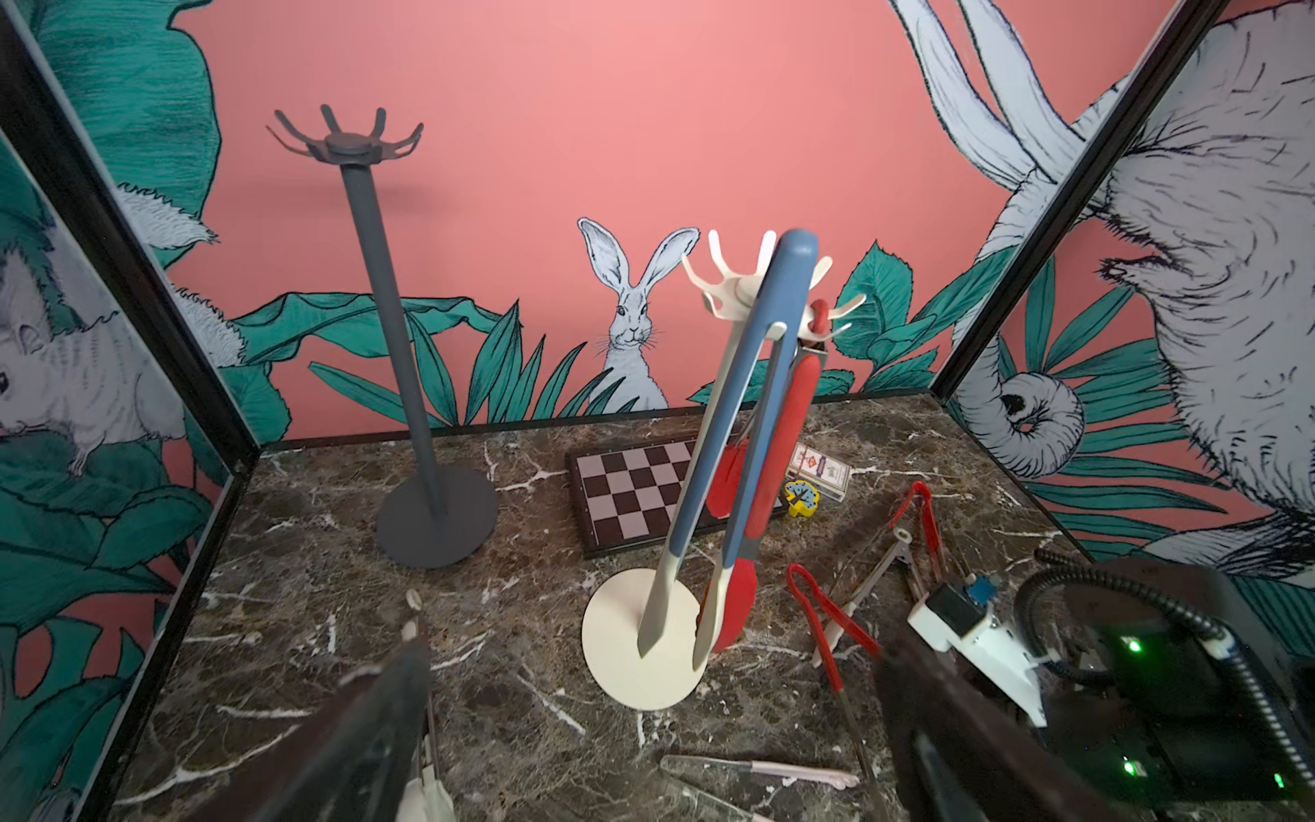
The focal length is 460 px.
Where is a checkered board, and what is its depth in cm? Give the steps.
Pixel: (627, 481)
Edge pixels: (630, 446), (645, 545)
Apparent span = √((645 − 630)² + (545 − 446)²) = 100 px
Real span ≈ 13.8 cm
Distance from the camera = focal length × real span / apparent span = 460 × 13.8 / 100 = 63.5 cm
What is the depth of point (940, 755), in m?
0.078
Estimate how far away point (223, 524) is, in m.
0.567
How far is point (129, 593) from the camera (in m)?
0.448
